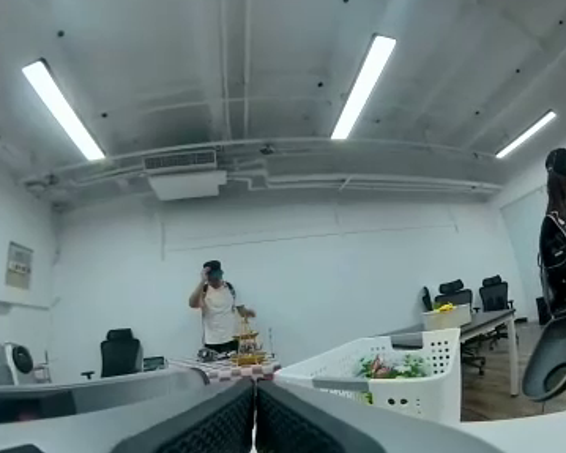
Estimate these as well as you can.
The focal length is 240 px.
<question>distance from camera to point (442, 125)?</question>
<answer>3.88m</answer>
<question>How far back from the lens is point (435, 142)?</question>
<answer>4.37m</answer>
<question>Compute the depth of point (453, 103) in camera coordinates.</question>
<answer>3.38m</answer>
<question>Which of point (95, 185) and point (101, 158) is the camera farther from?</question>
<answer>Point (95, 185)</answer>
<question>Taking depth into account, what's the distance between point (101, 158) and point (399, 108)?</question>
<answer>4.08m</answer>
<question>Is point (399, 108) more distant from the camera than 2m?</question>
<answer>Yep</answer>
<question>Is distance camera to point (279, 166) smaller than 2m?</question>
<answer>Nope</answer>
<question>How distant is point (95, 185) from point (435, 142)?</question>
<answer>6.13m</answer>
